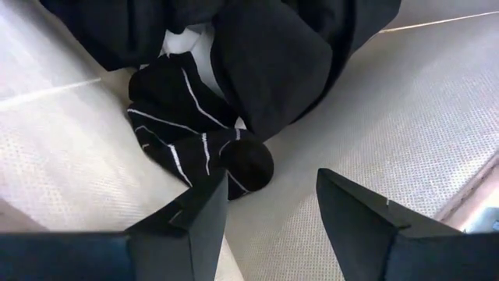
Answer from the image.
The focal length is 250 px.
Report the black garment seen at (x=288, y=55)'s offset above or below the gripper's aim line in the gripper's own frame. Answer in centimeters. up 5.0
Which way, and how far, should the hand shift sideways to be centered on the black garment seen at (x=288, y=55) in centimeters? right 1.8
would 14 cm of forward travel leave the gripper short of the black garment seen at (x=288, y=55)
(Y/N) N
